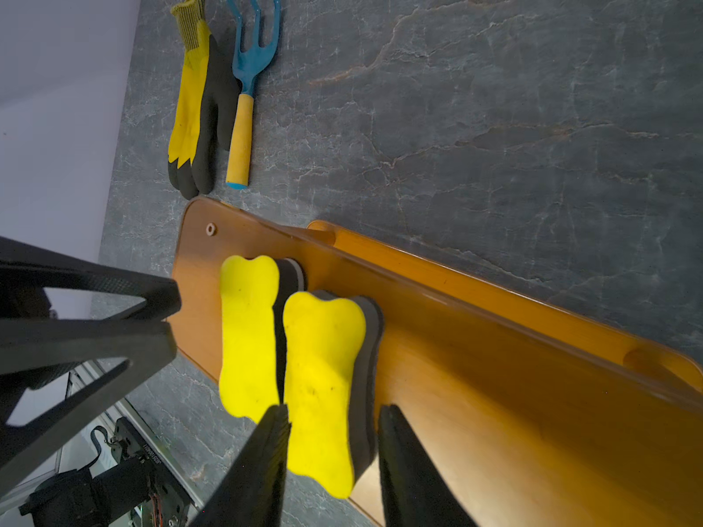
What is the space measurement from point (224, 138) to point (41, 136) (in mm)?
356

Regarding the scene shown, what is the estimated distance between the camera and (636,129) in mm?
203

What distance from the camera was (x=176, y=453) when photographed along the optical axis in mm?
422

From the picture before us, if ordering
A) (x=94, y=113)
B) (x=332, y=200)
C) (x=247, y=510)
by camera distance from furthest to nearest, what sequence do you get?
(x=94, y=113) → (x=332, y=200) → (x=247, y=510)

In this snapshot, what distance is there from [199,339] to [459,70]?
275 millimetres

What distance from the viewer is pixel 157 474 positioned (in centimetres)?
43.0

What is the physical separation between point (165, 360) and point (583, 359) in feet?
0.493

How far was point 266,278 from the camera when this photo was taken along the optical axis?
0.426 ft

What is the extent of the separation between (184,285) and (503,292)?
0.229 m

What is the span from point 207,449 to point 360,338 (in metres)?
0.404

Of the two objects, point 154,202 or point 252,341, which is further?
point 154,202

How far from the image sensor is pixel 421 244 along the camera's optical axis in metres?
0.263

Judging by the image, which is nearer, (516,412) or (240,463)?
(240,463)

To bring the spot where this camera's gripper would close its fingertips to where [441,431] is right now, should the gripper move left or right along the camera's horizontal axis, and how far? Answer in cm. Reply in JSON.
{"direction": "right", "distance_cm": 4.1}

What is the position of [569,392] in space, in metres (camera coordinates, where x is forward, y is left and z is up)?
(0.099, -0.068, -0.038)

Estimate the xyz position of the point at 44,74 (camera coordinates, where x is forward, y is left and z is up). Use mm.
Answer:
(410, 470, 269)

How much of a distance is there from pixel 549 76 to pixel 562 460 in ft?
0.764

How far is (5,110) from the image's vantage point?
39.1cm

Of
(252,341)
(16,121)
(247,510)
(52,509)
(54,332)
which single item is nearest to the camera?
(247,510)

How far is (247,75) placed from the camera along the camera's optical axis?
33.8 cm

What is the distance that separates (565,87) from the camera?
0.218 m

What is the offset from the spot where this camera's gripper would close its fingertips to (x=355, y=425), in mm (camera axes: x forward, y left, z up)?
(19, -8, -9)

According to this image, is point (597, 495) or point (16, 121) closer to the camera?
point (597, 495)

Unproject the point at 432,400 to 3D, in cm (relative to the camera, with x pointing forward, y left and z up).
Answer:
(11.9, -3.1, -4.9)

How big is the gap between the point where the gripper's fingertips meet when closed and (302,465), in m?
0.041

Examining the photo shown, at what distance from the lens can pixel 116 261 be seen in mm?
496

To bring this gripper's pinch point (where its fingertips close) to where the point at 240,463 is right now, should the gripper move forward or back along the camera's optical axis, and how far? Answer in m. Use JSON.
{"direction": "back", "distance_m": 0.023}
